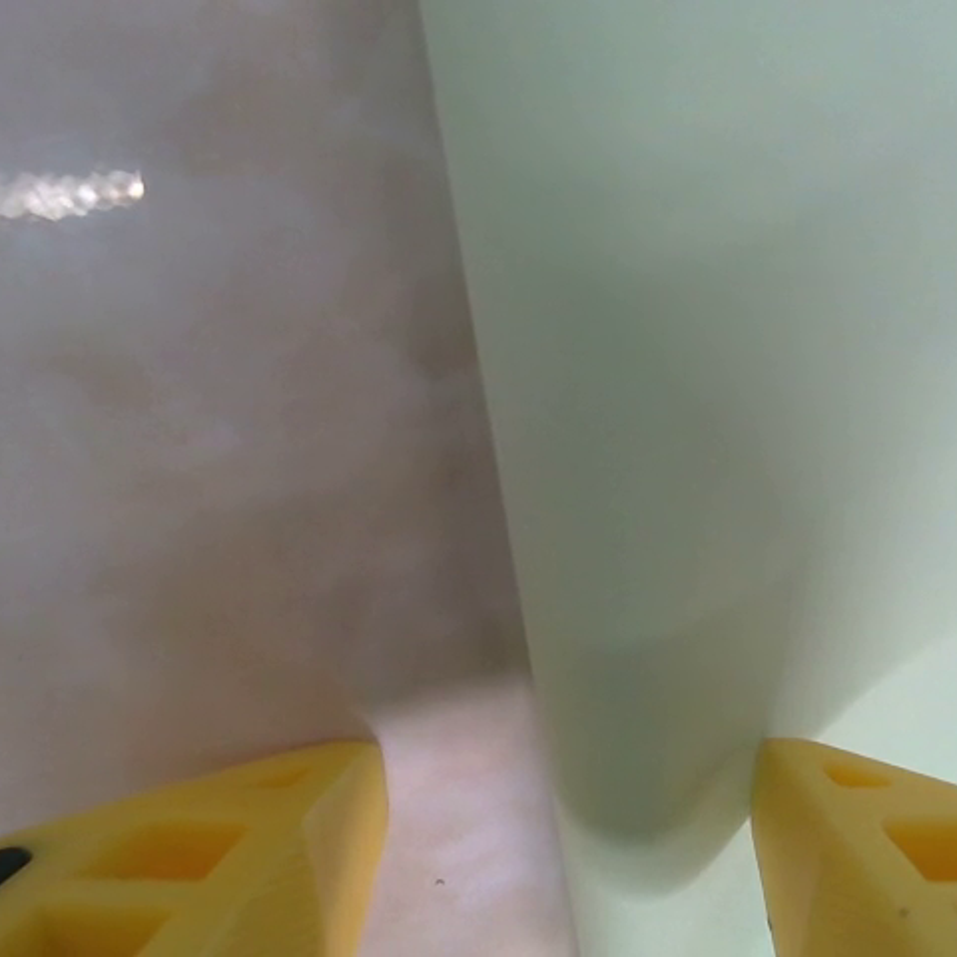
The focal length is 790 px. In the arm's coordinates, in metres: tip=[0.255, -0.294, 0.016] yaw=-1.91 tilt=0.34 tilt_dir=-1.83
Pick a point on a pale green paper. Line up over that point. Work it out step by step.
Pale green paper: at (826, 270)
Going straight down, the gripper lands at: (559, 757)
Gap right in the image ≈ 0.027 m
Gap up in the image ≈ 0.057 m
Image right, in the arm's axes = (cos(yaw), sin(yaw)) = (cos(-1.91), sin(-1.91)) = (-0.333, -0.943)
Image up, in the arm's axes = (-sin(yaw), cos(yaw)) = (0.943, -0.333)
Move = gap right × image right + gap up × image up = 0.027 × (-0.333, -0.943) + 0.057 × (0.943, -0.333) = (0.045, -0.044) m
New position = tip + move = (0.255, -0.294) + (0.045, -0.044) = (0.300, -0.338) m
Distance to move = √(0.045² + (-0.044)²) = 0.063 m
Already lined up (within 0.02 m)? 0.063 ≥ 0.02, so no
